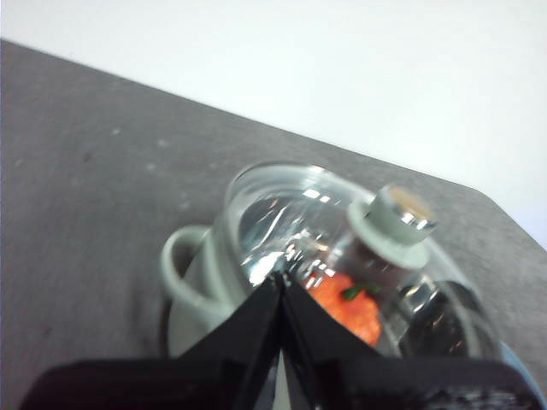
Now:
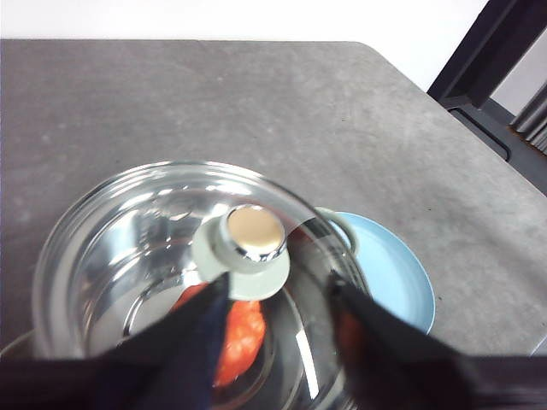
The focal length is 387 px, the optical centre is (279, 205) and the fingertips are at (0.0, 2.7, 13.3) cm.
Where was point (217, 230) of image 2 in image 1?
[377, 197]
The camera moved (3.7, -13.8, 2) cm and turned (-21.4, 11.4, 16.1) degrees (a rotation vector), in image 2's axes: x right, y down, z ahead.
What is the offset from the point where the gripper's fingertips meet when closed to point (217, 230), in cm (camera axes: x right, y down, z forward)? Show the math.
Match in image 1: (377, 197)
Lens distortion: small
Corrected for the turn = (377, 197) rotated by (21.4, -11.4, -16.1) degrees = (276, 30)
Parallax in y = 30 - 230 = -200 px
Pixels from centre = 30 - 205 = -175 px
Depth = (focal length · move down - pixels from centre · move ahead) / parallax = (387 · (-13.8) - (-175) · 2) / (-200) = (-5340.6 - (-350)) / (-200) = -4990.6 / (-200) = 25.0 cm
Right of the camera = (x - centre x) · depth / focal length = (217 - 279) · 25.0 / 387 = -4.0 cm
Down from the camera = (y - centre y) · depth / focal length = (230 - 205) · 25.0 / 387 = 1.6 cm
Offset = (right, down, depth) - fingertips = (-4.0, 1.6, 25.0) - (0.0, 2.7, 13.3) = (-4.0, -1.1, 11.7) cm
Would the fingertips close on that exact spot? no
